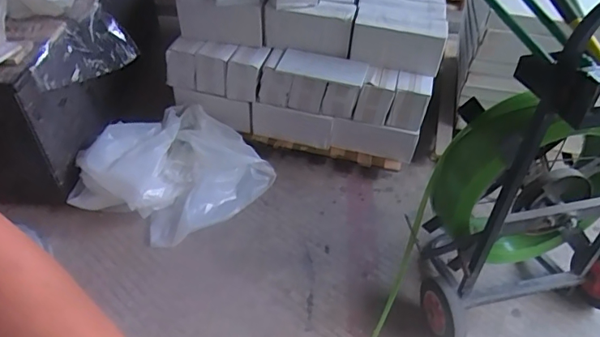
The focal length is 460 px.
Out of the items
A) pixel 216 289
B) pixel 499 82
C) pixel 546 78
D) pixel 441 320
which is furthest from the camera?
pixel 499 82

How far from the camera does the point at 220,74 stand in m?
1.865

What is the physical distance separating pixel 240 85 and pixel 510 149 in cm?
111.3

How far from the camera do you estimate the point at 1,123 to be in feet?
4.786

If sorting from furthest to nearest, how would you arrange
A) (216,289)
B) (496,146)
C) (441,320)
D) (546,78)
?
(216,289), (441,320), (496,146), (546,78)

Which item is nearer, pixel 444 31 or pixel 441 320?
pixel 441 320

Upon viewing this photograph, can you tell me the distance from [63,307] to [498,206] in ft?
3.504

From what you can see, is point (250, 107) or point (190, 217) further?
point (250, 107)

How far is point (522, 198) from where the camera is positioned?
1178 mm

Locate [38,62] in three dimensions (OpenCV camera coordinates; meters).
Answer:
(-0.853, -0.345, 1.509)

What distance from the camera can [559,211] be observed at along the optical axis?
3.770 feet

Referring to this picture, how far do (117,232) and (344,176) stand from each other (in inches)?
35.07

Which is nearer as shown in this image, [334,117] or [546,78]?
[546,78]

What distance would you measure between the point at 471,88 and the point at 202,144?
1084mm

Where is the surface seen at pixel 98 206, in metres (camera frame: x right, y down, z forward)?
(-0.738, 0.138, 1.697)

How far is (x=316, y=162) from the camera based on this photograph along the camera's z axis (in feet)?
6.409

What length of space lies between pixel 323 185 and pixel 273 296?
54.7 centimetres

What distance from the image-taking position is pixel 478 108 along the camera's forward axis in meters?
1.170

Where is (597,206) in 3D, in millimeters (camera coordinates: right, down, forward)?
(757, 98, 1179)

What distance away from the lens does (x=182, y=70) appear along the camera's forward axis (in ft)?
6.265

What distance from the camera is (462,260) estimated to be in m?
1.247

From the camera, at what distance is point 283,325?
1.428 m

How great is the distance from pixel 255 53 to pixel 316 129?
0.383 meters
